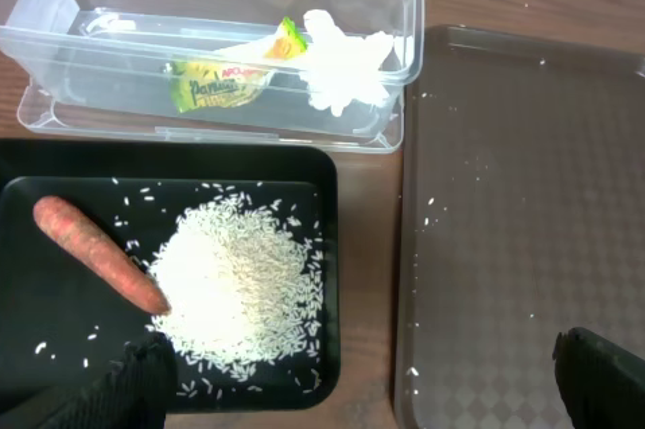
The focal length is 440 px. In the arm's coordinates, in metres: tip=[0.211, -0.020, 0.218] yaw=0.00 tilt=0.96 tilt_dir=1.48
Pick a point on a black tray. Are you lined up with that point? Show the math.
Black tray: at (16, 297)
Spot straight below the gripper: (317, 405)
Error right in the picture ≈ -0.214 m
Error up in the picture ≈ 0.066 m
Picture right, in the arm's axes = (cos(yaw), sin(yaw)) = (cos(0.00), sin(0.00)) = (1.000, 0.000)
Picture up, in the arm's axes = (-sin(yaw), cos(yaw)) = (0.000, 1.000)
Move = error right × picture right + error up × picture up = -0.214 × (1.000, 0.000) + 0.066 × (0.000, 1.000) = (-0.214, 0.066) m
Goal = tip + move = (0.211, -0.020) + (-0.214, 0.066) = (-0.003, 0.046) m
Length of the move = √((-0.214)² + 0.066²) = 0.224 m
Lined up (within 0.02 m)? 0.224 ≥ 0.02, so no
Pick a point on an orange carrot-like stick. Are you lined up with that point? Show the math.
Orange carrot-like stick: at (65, 223)
Spot straight below the gripper: (317, 405)
Error right in the picture ≈ -0.185 m
Error up in the picture ≈ 0.113 m
Picture right, in the arm's axes = (cos(yaw), sin(yaw)) = (cos(0.00), sin(0.00)) = (1.000, 0.000)
Picture up, in the arm's axes = (-sin(yaw), cos(yaw)) = (0.000, 1.000)
Move = error right × picture right + error up × picture up = -0.185 × (1.000, 0.000) + 0.113 × (0.000, 1.000) = (-0.185, 0.113) m
Goal = tip + move = (0.211, -0.020) + (-0.185, 0.113) = (0.026, 0.093) m
Length of the move = √((-0.185)² + 0.113²) = 0.217 m
Lined up (within 0.02 m)? 0.217 ≥ 0.02, so no
